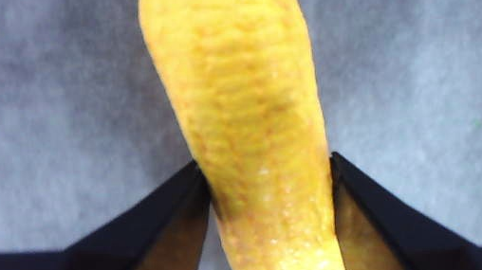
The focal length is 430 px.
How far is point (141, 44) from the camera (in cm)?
14.4
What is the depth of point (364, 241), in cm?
10.7
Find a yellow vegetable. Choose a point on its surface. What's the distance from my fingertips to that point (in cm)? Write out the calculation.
Where the fingertips would meet: pixel (269, 167), depth ≈ 13.3 cm
Yellow vegetable: pixel (223, 27), depth ≈ 10.8 cm
Forward = object depth - fingertip depth = 10.8 - 13.3 = -2.5 cm
Right of the fingertips ≈ -1.2 cm
Down from the fingertips ≈ -4.0 cm
Straight-line distance = √(forward² + right² + down²) = √((-2.5)² + (-1.2)² + (-4.0)²) = 4.9 cm
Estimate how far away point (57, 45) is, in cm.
14.1
